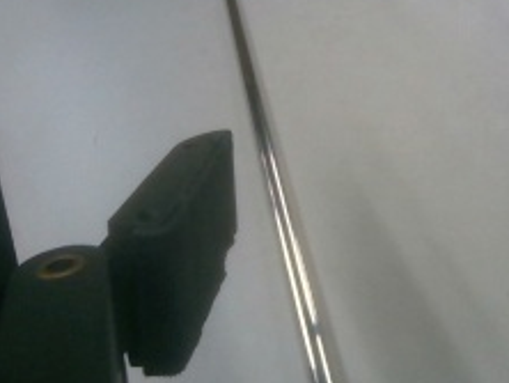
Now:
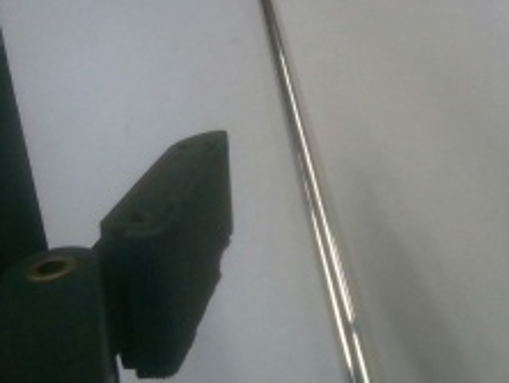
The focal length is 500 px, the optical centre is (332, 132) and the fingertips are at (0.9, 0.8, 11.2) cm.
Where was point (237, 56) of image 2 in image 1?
[205, 66]
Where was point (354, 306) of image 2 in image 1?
[317, 310]
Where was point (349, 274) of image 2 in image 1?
[313, 279]
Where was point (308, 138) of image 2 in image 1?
[274, 147]
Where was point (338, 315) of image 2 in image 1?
[302, 321]
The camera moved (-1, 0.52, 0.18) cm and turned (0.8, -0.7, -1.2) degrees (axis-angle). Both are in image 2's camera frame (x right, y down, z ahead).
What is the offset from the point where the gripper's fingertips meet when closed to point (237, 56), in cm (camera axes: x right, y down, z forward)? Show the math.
Match in image 1: (205, 66)
Lens distortion: small
With the camera's turn undone = (205, 66) rotated by (-0.8, 0.7, 1.2) degrees = (213, 71)
Parallax in x = 213 - 237 = -24 px
Pixels from centre = 213 - 332 = -119 px
Depth = (focal length · move right - pixels from centre · move ahead) / parallax = (500 · (-1) - (-119) · 0.18) / (-24) = (-500 - (-21.42)) / (-24) = -478.58 / (-24) = 19.9 cm
Right of the camera = (x - centre x) · depth / focal length = (237 - 332) · 19.9 / 500 = -3.8 cm
Down from the camera = (y - centre y) · depth / focal length = (56 - 132) · 19.9 / 500 = -3.0 cm
Offset = (right, down, depth) - fingertips = (-3.8, -3.0, 19.9) - (0.9, 0.8, 11.2) = (-4.7, -3.8, 8.7) cm
Between the fingers? no
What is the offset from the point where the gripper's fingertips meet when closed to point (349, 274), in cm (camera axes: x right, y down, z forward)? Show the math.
Match in image 1: (313, 279)
Lens distortion: small
With the camera's turn undone = (313, 279) rotated by (-0.8, 0.7, 1.2) degrees = (316, 286)
Parallax in x = 316 - 349 = -33 px
Pixels from centre = 316 - 332 = -16 px
Depth = (focal length · move right - pixels from centre · move ahead) / parallax = (500 · (-1) - (-16) · 0.18) / (-33) = (-500 - (-2.88)) / (-33) = -497.12 / (-33) = 15.1 cm
Right of the camera = (x - centre x) · depth / focal length = (349 - 332) · 15.1 / 500 = 0.5 cm
Down from the camera = (y - centre y) · depth / focal length = (274 - 132) · 15.1 / 500 = 4.3 cm
Offset = (right, down, depth) - fingertips = (0.5, 4.3, 15.1) - (0.9, 0.8, 11.2) = (-0.4, 3.5, 3.9) cm
Between the fingers? no
